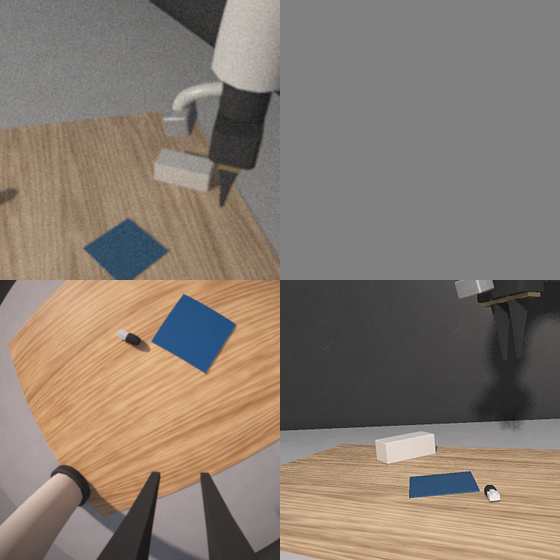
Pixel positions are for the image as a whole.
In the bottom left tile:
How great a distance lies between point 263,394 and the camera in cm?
20.2

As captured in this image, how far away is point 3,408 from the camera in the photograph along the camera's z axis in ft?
1.11

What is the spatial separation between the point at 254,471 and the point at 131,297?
345 millimetres

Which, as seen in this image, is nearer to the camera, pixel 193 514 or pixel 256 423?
pixel 256 423

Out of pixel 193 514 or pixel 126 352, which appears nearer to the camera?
pixel 126 352

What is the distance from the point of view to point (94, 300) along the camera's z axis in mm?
230

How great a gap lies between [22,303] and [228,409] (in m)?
0.47

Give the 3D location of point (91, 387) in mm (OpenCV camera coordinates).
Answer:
(-77, -51, 263)

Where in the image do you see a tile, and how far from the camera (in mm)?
(193, 332), 207 mm

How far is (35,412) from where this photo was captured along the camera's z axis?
1.004ft

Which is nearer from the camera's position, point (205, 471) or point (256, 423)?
point (256, 423)

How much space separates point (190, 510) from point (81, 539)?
32.6 centimetres

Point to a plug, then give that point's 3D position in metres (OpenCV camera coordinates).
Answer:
[129,337], at (-0.019, -0.112, 0.218)

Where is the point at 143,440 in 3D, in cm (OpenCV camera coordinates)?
(0.6, 3.1, 26.2)

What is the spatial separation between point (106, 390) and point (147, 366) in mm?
72

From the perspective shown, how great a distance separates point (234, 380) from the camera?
0.21m

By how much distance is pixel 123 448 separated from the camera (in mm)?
274

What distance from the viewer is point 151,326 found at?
22.1cm

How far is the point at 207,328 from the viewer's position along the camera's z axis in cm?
20.0
